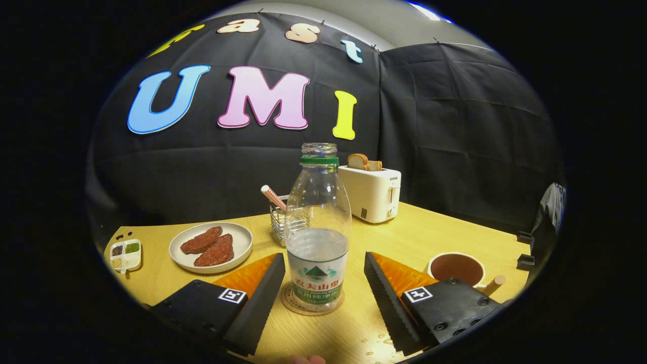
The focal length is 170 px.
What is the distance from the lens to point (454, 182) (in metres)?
0.752

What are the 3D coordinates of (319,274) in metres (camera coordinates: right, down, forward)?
(-0.008, 0.088, 0.131)

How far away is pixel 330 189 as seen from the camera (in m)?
0.132

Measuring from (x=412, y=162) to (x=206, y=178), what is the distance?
103.3 centimetres

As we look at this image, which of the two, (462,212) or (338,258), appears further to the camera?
(462,212)

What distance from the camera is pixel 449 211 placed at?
78.2 centimetres

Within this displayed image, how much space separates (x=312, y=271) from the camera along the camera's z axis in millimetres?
130

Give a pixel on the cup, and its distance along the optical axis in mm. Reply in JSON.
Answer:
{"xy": [456, 268], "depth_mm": 130}

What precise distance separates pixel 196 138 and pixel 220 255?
39.0 cm

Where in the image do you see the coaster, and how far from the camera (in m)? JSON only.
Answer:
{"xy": [312, 307], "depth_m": 0.151}

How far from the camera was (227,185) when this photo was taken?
1.499 ft

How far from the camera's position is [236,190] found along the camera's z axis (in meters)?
0.481

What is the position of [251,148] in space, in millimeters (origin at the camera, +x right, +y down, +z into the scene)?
(-254, -153, 491)

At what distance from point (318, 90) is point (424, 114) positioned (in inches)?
26.40

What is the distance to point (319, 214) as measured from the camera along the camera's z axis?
0.418 ft

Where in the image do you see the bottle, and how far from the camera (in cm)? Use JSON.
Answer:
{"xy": [317, 232], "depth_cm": 12.7}

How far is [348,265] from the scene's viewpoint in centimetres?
26.4

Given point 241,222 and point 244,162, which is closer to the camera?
point 241,222

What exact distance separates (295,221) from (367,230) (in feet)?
1.088

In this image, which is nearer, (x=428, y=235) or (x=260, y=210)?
(x=428, y=235)
